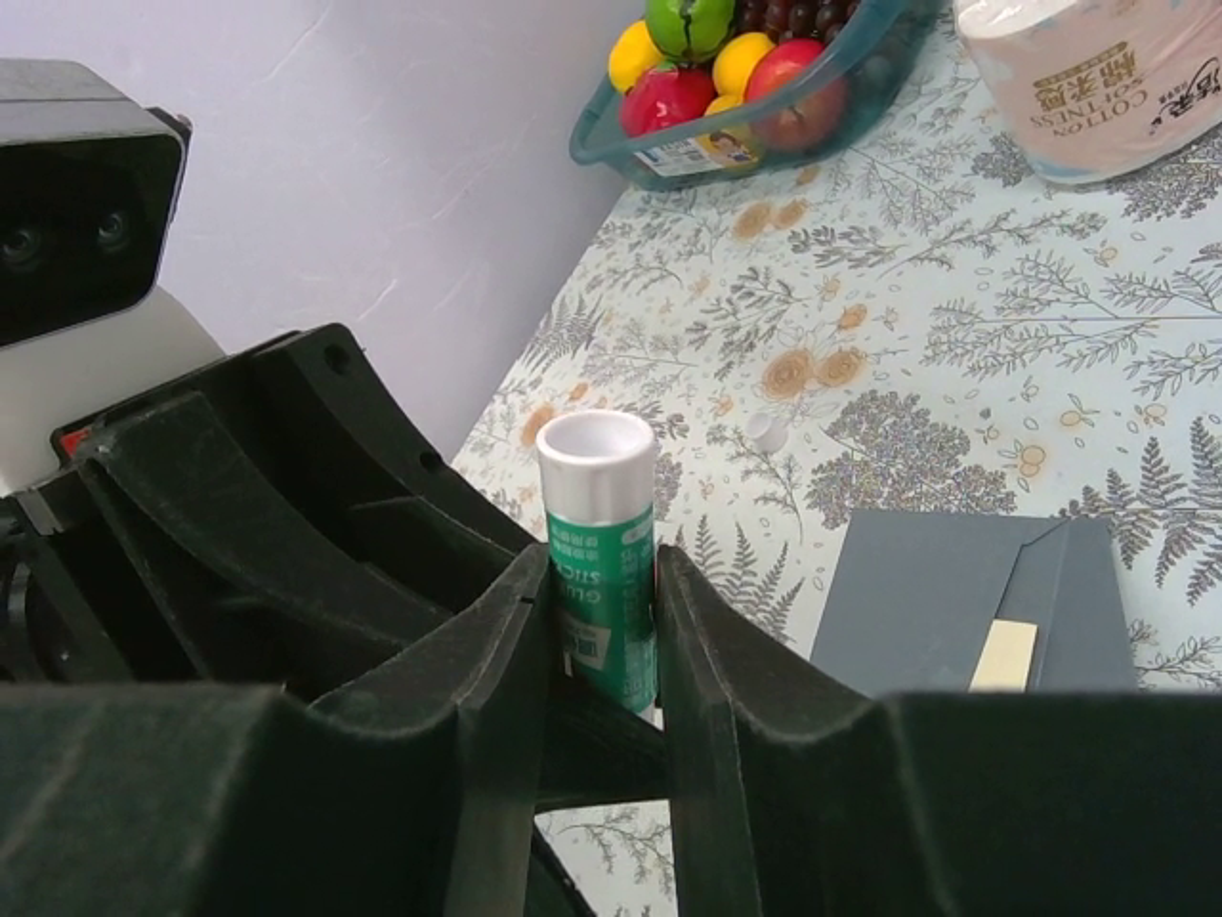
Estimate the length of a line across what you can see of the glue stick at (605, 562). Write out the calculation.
Real size ≈ 1.8 cm
Endpoints: (552, 562), (653, 562)
Size in pixels = 653 - 552 = 101 px
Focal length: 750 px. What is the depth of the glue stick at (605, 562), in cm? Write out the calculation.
Distance = focal length * real size / size in pixels = 750 * 1.8 / 101 = 13.4 cm
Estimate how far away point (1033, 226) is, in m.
0.421
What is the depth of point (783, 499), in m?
0.458
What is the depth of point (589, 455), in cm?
12.4
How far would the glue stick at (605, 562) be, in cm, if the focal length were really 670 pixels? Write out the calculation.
Distance = focal length * real size / size in pixels = 670 * 1.8 / 101 = 11.9 cm
